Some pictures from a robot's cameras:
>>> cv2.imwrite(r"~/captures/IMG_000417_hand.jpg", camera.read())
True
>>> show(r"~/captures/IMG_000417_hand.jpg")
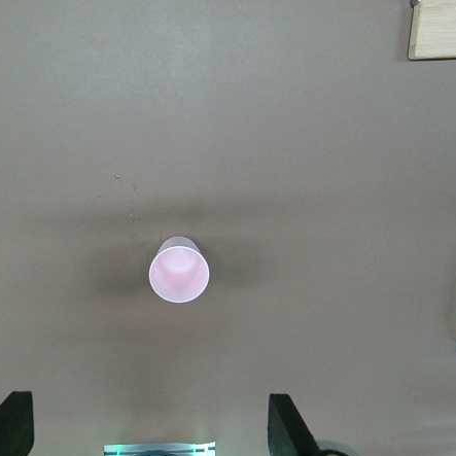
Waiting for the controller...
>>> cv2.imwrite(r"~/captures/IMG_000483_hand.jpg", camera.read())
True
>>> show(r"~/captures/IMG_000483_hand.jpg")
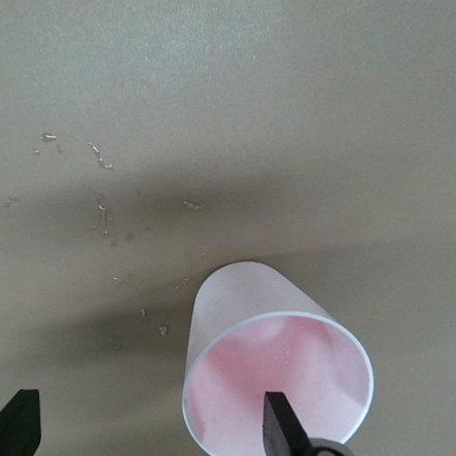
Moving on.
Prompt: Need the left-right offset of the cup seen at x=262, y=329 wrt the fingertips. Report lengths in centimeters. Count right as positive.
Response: 6.0

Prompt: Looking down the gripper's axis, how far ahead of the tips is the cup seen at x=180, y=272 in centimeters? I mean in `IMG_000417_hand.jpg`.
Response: 38.9

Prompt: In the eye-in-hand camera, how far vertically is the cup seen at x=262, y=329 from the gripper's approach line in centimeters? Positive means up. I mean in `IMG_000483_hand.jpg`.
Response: 1.0

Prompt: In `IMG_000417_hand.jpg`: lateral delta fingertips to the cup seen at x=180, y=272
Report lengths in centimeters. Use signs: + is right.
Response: 1.3

